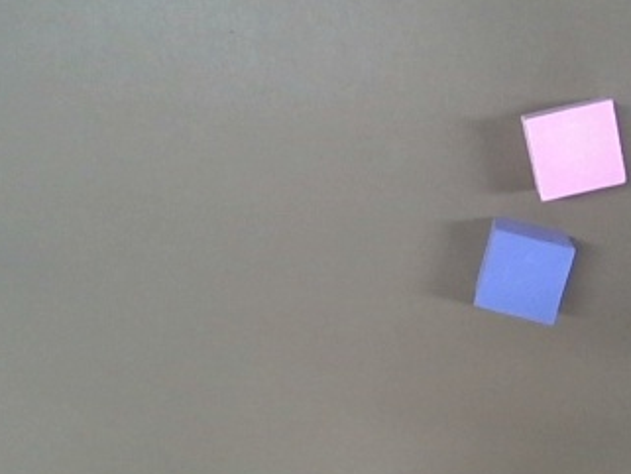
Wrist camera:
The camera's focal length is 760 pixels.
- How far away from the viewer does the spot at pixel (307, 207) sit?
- The estimated depth of the spot at pixel (307, 207) from the camera is 630 mm.
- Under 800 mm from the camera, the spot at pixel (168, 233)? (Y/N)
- Y
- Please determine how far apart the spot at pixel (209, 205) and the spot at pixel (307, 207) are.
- The spot at pixel (307, 207) lies at a distance from the spot at pixel (209, 205) of about 82 mm.
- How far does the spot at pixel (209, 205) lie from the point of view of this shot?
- The camera sees the spot at pixel (209, 205) at a depth of 647 mm.
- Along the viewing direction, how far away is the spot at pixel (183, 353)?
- Relative to the camera, the spot at pixel (183, 353) sits at a depth of 679 mm.
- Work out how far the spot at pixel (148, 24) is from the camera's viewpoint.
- From where the picture was taken, the spot at pixel (148, 24) is about 628 mm away.
